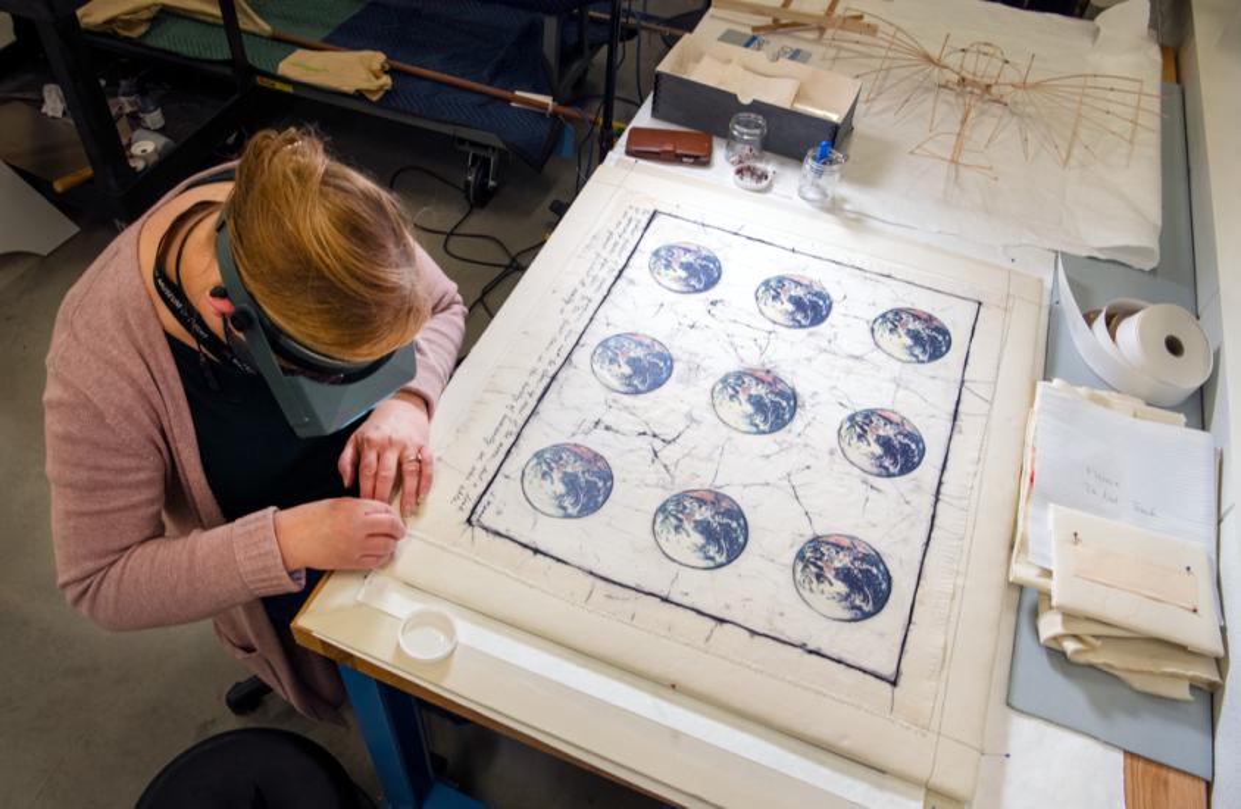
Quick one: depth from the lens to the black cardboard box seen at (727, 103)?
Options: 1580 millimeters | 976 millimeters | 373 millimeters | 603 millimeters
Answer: 1580 millimeters
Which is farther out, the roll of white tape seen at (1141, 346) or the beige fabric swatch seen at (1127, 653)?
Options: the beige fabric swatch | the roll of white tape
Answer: the roll of white tape
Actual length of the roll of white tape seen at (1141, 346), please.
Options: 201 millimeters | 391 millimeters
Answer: 201 millimeters
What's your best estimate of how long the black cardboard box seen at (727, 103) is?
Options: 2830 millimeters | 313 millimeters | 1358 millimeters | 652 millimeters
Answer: 313 millimeters
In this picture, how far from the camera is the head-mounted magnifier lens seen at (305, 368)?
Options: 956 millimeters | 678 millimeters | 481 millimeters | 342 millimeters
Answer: 956 millimeters
